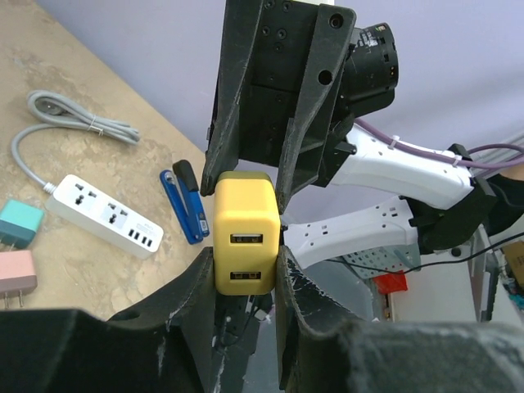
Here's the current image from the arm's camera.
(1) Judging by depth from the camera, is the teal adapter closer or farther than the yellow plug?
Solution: Farther
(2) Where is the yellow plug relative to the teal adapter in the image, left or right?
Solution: Right
